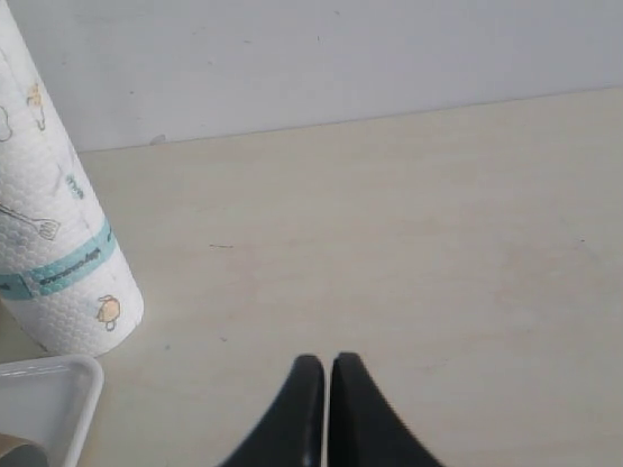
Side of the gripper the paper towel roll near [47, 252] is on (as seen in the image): left
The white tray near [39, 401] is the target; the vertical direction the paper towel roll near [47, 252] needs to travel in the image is down.
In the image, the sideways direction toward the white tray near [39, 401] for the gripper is left.
